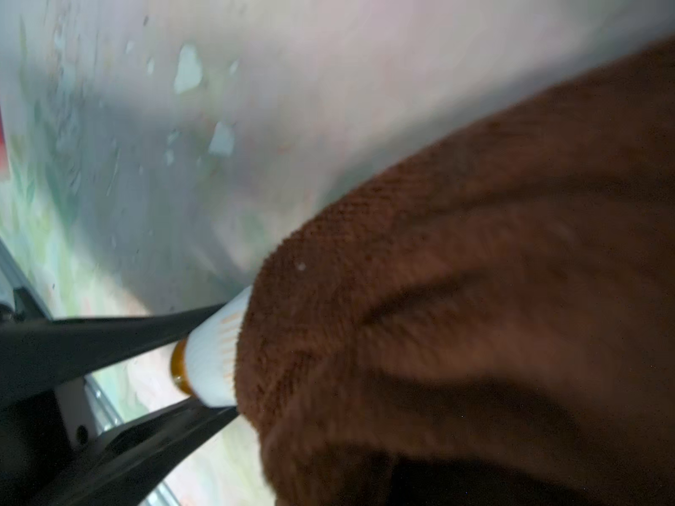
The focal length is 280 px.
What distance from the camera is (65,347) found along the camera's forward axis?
0.274 feet

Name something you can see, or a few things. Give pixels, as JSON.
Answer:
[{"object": "cloth", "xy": [495, 306]}]

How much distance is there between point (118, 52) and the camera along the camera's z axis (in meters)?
0.154

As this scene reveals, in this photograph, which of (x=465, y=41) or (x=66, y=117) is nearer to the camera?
(x=465, y=41)

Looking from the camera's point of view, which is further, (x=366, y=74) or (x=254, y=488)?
(x=254, y=488)

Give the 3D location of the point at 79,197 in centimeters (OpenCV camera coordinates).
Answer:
(-19.7, -3.9, 21.4)

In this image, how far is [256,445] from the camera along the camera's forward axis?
13.3cm

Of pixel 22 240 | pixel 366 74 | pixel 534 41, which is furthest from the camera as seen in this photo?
pixel 22 240

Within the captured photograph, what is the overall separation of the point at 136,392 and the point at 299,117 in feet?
0.730

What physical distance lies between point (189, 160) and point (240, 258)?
51mm

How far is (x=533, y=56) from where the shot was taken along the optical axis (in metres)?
0.064

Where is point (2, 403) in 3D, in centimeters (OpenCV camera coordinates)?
(-8.6, 3.6, 7.0)

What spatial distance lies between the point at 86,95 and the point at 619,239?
0.271 metres

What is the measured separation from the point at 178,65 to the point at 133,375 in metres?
0.195

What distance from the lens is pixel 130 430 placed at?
0.101 meters

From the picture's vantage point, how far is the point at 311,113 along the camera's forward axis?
0.095 m

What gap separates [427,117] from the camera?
76mm

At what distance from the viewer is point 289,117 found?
100 millimetres
